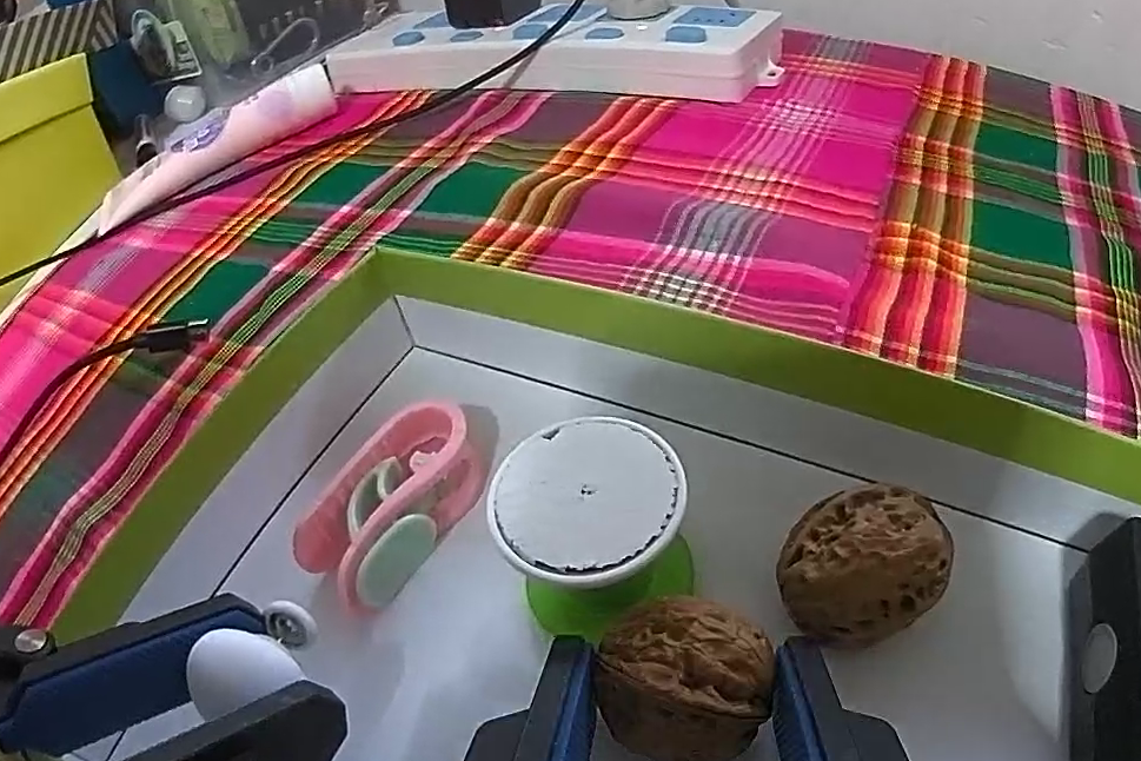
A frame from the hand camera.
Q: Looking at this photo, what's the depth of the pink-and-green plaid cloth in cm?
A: It's about 24.2 cm away.
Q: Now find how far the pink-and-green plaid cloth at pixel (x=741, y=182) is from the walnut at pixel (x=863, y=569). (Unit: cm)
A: Roughly 17.5 cm in a straight line.
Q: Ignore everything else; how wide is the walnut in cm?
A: roughly 3.1 cm
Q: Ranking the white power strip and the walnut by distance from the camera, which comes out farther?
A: The white power strip sits farther back.
